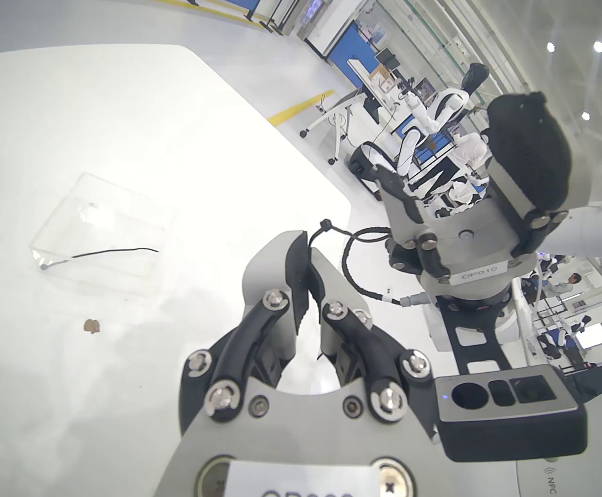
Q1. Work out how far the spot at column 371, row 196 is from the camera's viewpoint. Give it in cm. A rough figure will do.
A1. 264 cm

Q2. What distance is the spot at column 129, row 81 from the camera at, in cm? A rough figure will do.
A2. 35 cm

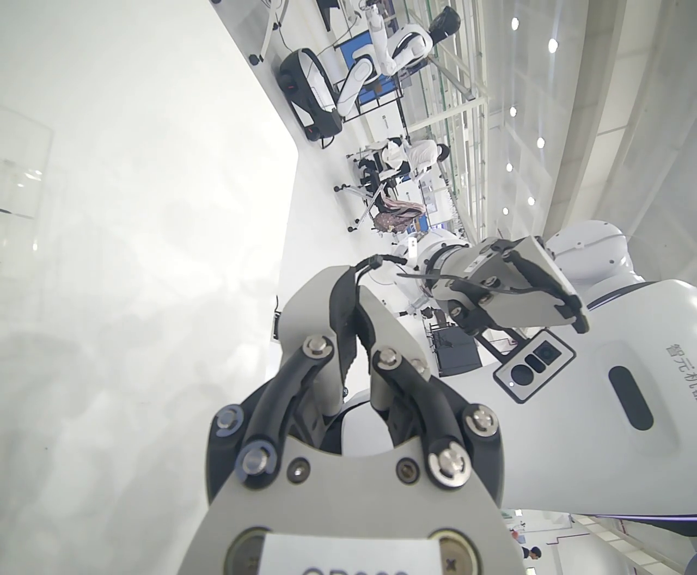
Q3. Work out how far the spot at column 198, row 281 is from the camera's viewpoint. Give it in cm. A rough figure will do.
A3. 26 cm

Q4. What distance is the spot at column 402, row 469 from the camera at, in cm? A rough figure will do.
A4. 7 cm

